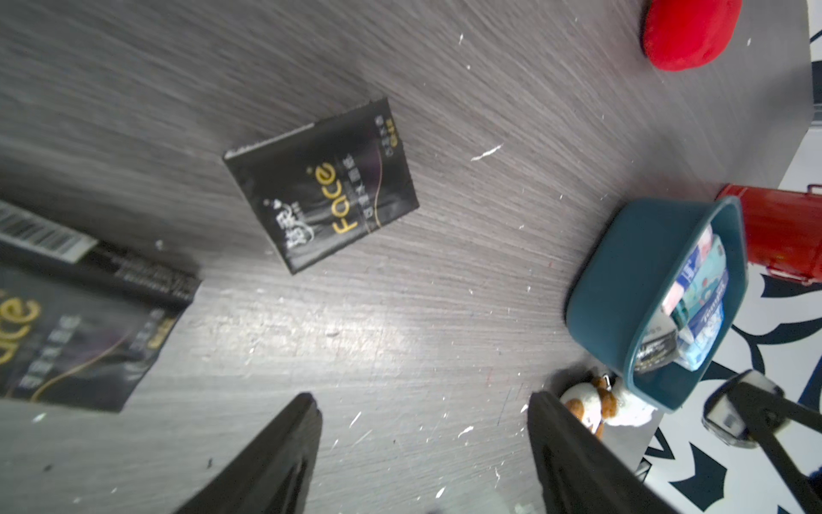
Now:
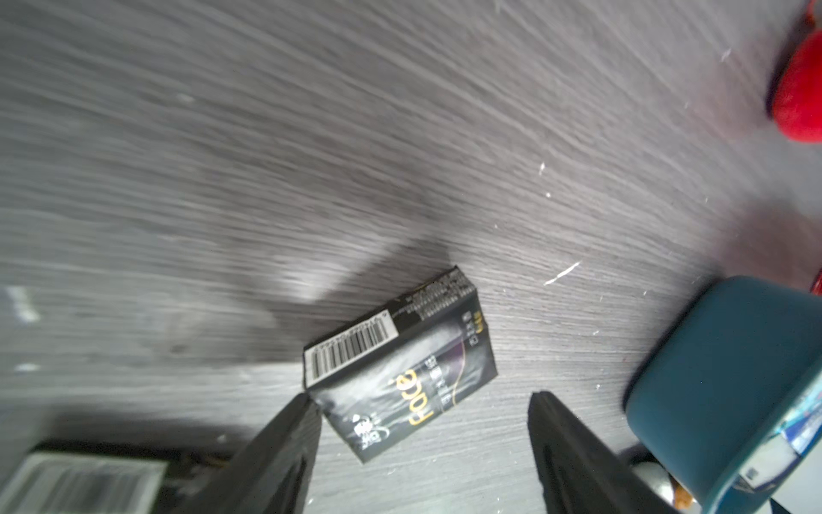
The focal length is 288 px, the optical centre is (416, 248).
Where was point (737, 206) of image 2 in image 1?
[629, 132]
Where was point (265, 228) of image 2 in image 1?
[209, 15]
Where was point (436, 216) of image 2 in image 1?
[370, 56]
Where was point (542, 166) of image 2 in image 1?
[461, 36]
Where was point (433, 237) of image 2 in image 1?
[369, 77]
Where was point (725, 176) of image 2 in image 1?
[616, 99]
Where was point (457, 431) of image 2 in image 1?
[399, 303]
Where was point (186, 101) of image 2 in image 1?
out of view
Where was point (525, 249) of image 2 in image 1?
[451, 116]
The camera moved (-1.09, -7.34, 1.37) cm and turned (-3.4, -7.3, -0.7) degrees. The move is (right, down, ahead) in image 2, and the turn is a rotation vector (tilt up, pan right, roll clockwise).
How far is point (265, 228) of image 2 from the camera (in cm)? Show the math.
Same point in image 1: (209, 15)
Lens distortion: small, but non-square pixels can throw off triangulation
Estimated depth ≈ 8.5 cm
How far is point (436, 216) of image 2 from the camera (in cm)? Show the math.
Same point in image 1: (370, 56)
Lens distortion: small, but non-square pixels can throw off triangulation
Estimated depth ≈ 10.6 cm
